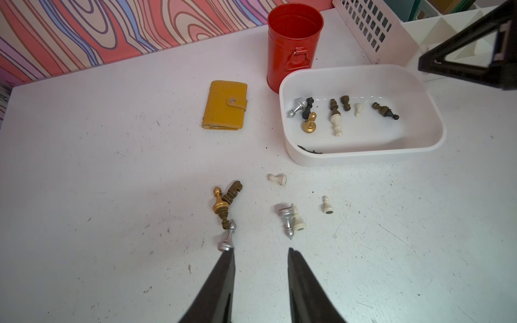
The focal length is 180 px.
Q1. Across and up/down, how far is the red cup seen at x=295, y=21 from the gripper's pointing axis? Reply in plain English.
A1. To line the gripper up with the red cup seen at x=295, y=21 in its own frame, it should move 0.068 metres right and 0.150 metres up.

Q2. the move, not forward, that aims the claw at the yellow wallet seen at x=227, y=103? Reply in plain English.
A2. In the plane normal to the approach direction, the tool must move to align with the yellow wallet seen at x=227, y=103 by 0.063 metres left and 0.018 metres up.

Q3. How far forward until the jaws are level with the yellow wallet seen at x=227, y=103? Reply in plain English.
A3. Along the tool axis, the yellow wallet seen at x=227, y=103 sits beyond the tool tip by 0.303 metres.

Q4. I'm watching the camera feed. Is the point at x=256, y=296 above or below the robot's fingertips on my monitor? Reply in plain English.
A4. In the photo, the point at x=256, y=296 is below the robot's fingertips.

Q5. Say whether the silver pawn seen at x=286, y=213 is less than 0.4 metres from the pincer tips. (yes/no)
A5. Yes

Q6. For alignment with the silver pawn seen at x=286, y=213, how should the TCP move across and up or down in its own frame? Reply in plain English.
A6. Aligning the claw with the silver pawn seen at x=286, y=213 in the gripper frame takes 0.040 metres right and 0.102 metres down.

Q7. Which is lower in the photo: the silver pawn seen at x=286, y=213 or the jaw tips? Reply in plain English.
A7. The jaw tips are lower in the photo.

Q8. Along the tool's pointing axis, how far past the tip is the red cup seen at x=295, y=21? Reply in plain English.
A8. For the fingertips to be even with the red cup seen at x=295, y=21, the arm must advance 0.352 metres.

